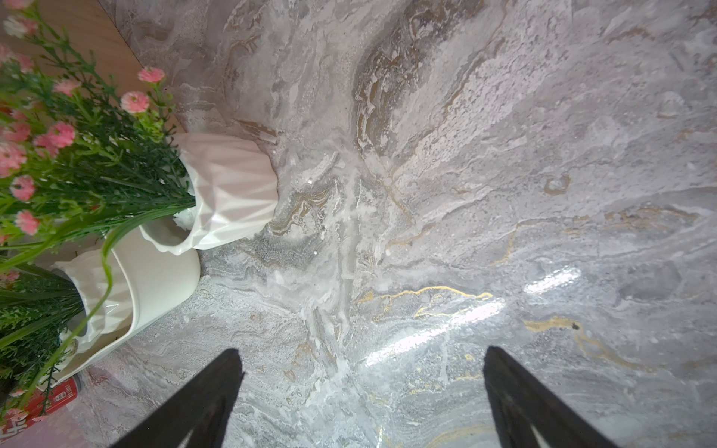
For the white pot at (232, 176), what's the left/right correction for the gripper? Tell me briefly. Looks like 0.099 metres to the left.
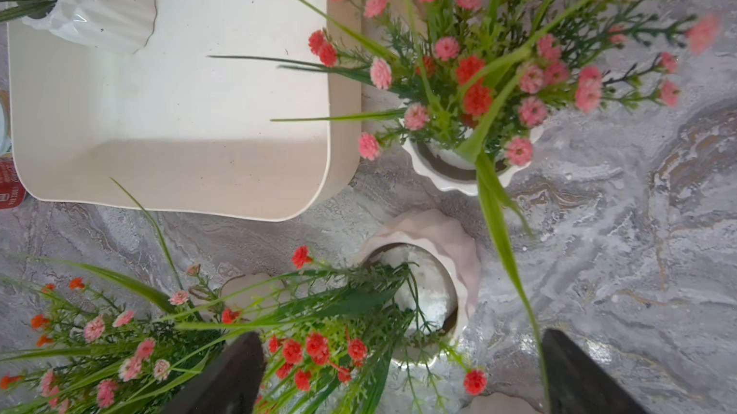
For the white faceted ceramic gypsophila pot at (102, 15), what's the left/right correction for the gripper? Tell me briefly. Looks like 0.292 metres to the left.
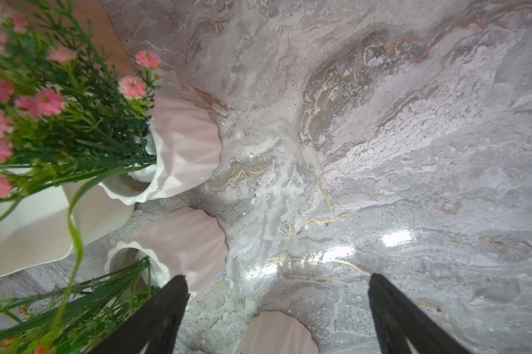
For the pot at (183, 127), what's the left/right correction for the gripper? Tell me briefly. Looks like 0.080 metres to the left.
